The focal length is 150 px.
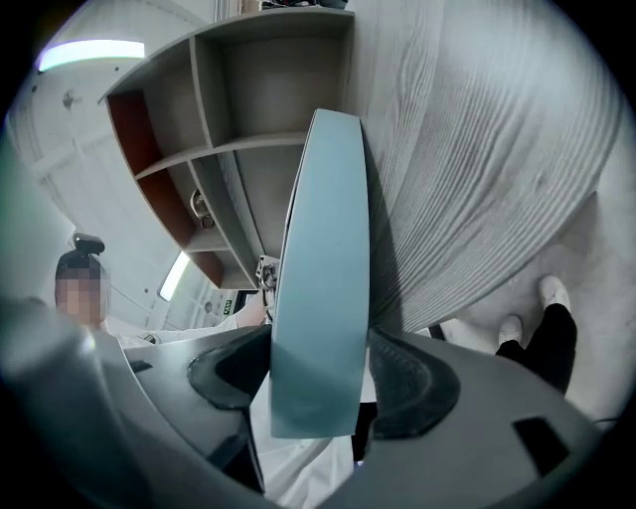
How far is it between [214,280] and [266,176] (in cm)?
53.6

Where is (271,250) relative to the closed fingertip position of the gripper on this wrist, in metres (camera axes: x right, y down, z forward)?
(-0.215, -0.065, 0.559)

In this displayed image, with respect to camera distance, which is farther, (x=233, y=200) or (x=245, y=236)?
(x=245, y=236)

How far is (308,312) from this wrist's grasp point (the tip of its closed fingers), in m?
0.04

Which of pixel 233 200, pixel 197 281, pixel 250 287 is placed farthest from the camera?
pixel 197 281

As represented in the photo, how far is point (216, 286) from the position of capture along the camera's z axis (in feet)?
2.08

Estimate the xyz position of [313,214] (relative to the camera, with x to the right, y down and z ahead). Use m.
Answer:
(-0.004, -0.025, 0.094)

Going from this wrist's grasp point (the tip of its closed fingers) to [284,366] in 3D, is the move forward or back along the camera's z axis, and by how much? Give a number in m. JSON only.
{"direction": "back", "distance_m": 0.039}

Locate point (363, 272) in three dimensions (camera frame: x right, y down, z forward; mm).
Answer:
(25, 12, 86)

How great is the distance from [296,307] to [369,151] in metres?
0.15

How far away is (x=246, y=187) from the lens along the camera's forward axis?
16.90 inches

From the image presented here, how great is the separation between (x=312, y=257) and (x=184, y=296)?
9.337 ft

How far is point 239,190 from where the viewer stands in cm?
42.5

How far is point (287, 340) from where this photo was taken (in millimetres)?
72

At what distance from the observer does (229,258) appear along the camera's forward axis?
708mm

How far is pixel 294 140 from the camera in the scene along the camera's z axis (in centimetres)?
24.0

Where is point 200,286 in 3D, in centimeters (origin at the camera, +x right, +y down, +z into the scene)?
(-213.0, 60.6, 221.2)

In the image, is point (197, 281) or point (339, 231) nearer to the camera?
point (339, 231)

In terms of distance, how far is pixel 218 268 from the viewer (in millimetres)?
657

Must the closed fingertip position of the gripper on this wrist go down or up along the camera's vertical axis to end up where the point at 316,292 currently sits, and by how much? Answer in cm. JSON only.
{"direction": "up", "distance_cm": 3.1}

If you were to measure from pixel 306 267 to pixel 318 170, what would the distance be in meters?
0.07

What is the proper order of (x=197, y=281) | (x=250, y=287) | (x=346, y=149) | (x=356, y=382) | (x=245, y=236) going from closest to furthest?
(x=356, y=382), (x=346, y=149), (x=245, y=236), (x=250, y=287), (x=197, y=281)

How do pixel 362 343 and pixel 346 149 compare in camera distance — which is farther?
pixel 346 149

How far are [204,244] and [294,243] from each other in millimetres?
579

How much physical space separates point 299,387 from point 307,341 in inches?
1.08

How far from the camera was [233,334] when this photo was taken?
0.06m

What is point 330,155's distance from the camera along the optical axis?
0.11 m
